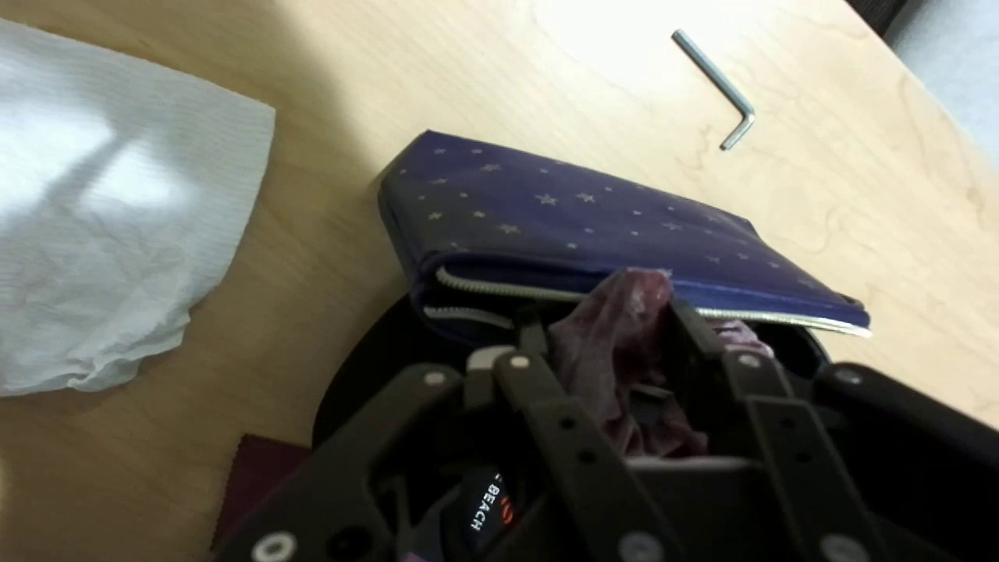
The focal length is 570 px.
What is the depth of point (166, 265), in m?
0.26
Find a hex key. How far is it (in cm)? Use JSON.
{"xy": [714, 74], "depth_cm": 26.9}
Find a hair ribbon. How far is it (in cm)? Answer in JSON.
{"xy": [606, 343], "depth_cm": 15.5}
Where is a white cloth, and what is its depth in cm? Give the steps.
Pixel: (133, 211)
Edges: (137, 58), (137, 371)
Span in the image = 371 - 58 = 313 px
Actual span ≈ 14.3 cm
Depth = focal length × actual span / span in the image = 570 × 14.3 / 313 = 26.0 cm
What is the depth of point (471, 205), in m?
0.20
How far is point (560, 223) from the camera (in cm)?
19.5
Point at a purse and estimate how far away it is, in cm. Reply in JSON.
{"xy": [538, 202], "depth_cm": 20.6}
